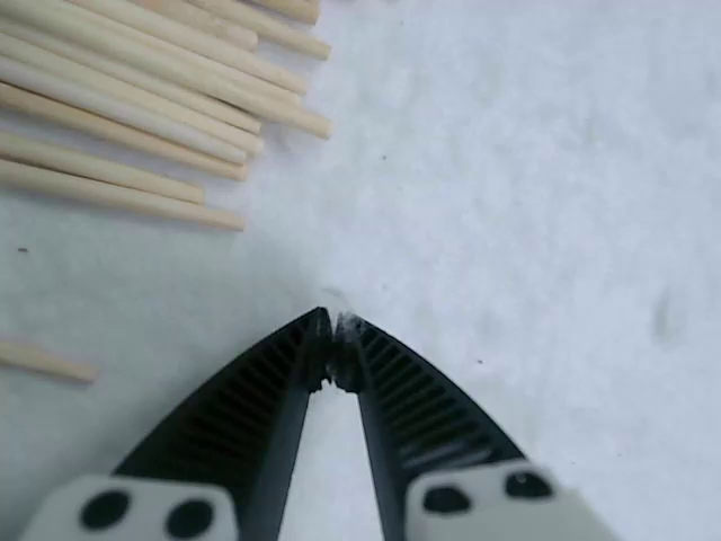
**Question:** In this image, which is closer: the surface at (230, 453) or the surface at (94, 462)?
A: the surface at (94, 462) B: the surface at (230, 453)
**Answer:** B: the surface at (230, 453)

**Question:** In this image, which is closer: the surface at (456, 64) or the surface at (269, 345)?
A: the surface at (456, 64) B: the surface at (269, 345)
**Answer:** B: the surface at (269, 345)

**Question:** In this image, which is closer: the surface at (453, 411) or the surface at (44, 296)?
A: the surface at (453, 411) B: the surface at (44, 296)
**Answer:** A: the surface at (453, 411)

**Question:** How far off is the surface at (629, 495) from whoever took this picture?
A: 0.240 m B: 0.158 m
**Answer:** B: 0.158 m

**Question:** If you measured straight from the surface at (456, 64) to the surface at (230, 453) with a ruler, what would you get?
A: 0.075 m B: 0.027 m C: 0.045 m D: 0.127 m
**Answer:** D: 0.127 m

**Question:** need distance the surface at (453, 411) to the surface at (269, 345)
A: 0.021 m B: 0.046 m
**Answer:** B: 0.046 m

